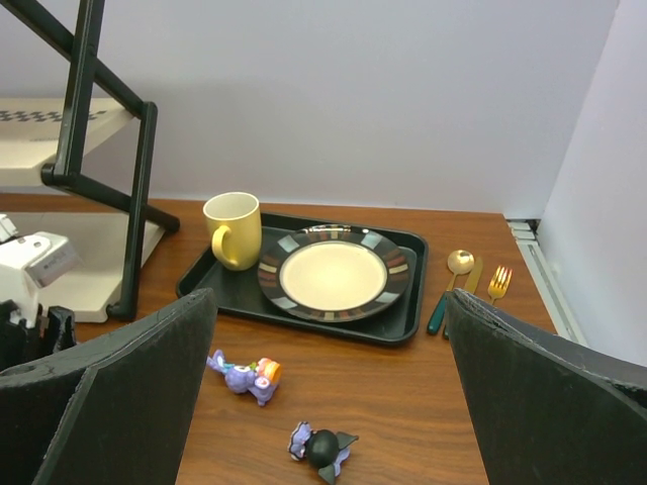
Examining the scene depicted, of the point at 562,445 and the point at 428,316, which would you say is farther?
the point at 428,316

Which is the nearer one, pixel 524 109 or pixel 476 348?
pixel 476 348

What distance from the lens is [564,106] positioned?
0.632 metres

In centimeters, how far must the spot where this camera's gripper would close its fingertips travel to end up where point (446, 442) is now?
33.3

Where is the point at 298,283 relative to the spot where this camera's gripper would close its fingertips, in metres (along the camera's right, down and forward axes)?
(-0.046, 0.033, 0.432)

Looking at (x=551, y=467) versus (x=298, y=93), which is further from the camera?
(x=298, y=93)

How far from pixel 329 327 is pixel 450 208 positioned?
39.1 cm

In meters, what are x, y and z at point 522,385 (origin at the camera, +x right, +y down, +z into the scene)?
(0.043, 0.031, 0.089)

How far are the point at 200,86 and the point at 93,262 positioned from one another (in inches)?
13.30

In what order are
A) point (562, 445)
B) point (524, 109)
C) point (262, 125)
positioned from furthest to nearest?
point (262, 125) > point (524, 109) > point (562, 445)

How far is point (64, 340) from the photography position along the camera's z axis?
331 millimetres

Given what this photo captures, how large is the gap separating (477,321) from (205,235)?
25.30 inches

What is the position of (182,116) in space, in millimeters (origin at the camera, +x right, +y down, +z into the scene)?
(-268, -238, 712)

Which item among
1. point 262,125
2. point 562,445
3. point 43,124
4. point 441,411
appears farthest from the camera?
point 262,125

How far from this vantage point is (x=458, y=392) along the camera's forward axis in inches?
17.68

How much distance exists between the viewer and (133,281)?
54.7cm

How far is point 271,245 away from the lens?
666mm

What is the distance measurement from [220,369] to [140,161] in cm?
32.1

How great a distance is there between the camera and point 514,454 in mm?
93

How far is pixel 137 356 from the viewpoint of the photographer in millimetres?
91

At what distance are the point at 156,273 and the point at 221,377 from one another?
0.240 m

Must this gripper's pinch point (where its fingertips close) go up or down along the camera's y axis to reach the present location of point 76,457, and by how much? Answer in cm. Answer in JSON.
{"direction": "down", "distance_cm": 2.0}

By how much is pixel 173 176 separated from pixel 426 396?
2.044 ft

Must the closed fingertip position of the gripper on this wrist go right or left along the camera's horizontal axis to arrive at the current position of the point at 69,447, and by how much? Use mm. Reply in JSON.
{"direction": "left", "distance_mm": 44}

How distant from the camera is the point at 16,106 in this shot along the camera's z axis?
1.904 feet

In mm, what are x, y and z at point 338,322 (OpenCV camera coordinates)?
(9, 98, 526)

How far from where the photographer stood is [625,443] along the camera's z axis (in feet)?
0.194
